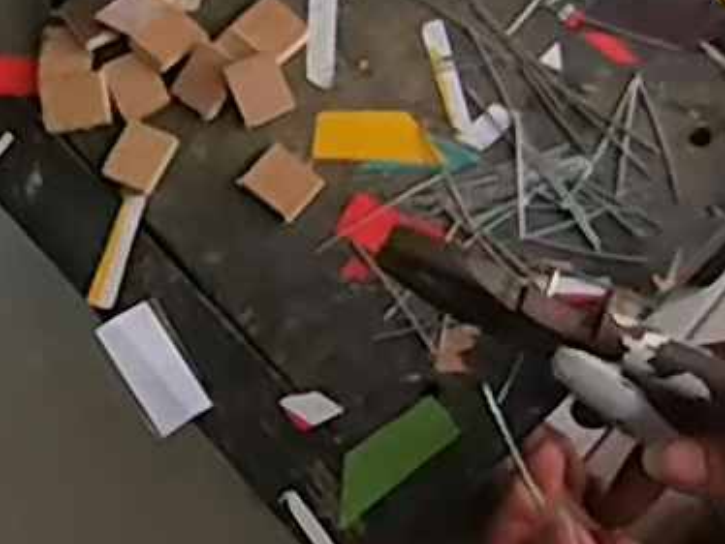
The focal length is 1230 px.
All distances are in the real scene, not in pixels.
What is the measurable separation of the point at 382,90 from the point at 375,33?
2.4cm

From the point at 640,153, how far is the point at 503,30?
0.237 feet

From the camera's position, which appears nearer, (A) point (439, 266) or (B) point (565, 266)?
(A) point (439, 266)

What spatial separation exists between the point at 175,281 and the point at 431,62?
0.417 feet

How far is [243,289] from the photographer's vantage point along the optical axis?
448 millimetres

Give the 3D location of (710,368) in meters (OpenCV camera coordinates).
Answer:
(0.109, 0.030, 0.385)

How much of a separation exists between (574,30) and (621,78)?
1.07 inches

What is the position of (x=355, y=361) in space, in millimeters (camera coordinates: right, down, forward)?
(-2, 31, 438)

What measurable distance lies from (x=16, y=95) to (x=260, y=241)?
111mm

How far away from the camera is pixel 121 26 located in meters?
0.465

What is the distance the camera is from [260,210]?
0.454 m

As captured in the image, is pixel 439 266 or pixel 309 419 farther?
pixel 309 419

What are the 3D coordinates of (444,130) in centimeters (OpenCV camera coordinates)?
(3.1, -5.3, 46.1)

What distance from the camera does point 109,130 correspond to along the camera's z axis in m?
0.464

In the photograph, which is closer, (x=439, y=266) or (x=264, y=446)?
(x=439, y=266)

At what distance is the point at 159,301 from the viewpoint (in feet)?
1.461

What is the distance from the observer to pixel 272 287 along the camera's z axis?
44.9 centimetres

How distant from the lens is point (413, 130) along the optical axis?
0.460 meters

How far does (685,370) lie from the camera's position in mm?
386

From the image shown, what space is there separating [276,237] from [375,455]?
0.286 ft

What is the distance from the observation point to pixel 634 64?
46.2cm
